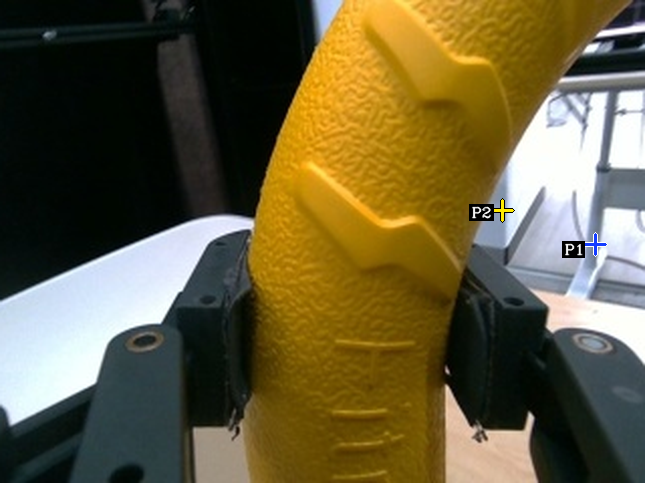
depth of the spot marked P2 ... 1.63 meters
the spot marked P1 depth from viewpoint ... 1.48 meters
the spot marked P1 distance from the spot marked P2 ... 0.31 meters
